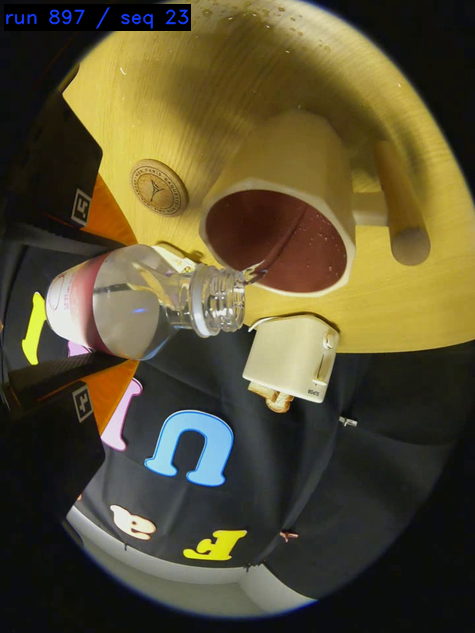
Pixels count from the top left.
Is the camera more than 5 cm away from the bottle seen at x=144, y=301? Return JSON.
{"estimate": true}
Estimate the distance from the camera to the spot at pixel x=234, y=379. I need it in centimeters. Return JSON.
{"estimate_cm": 68.3}
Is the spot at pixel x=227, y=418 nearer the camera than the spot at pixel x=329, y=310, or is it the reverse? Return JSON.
{"estimate": "spot at pixel x=329, y=310"}
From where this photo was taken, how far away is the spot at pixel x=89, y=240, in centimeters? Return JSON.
{"estimate_cm": 7.2}
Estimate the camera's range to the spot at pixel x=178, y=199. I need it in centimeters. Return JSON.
{"estimate_cm": 21.0}
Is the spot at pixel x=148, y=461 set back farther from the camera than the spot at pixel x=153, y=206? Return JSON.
{"estimate": true}
